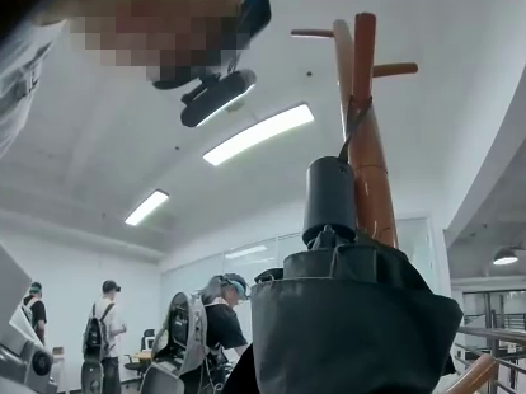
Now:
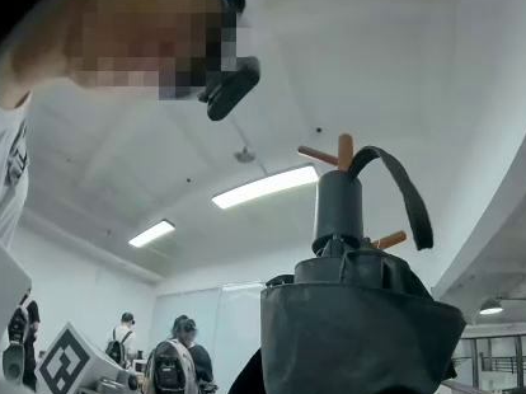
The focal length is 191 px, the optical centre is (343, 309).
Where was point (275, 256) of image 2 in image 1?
[277, 209]
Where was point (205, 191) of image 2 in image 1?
[195, 152]
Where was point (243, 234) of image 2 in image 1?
[240, 193]
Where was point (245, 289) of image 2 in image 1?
[249, 254]
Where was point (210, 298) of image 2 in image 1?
[214, 266]
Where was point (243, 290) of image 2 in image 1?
[246, 256]
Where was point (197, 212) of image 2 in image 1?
[190, 176]
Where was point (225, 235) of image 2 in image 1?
[222, 198]
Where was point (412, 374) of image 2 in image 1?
on the gripper
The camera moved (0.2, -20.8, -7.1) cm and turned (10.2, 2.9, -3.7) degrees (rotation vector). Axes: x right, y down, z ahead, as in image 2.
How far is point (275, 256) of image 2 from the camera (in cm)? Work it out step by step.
In image 1: (277, 209)
Lens distortion: too large to triangulate
Depth ≈ 270.0 cm
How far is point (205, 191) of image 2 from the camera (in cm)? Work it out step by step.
In image 1: (195, 152)
Lens distortion: too large to triangulate
Depth ≈ 198.8 cm
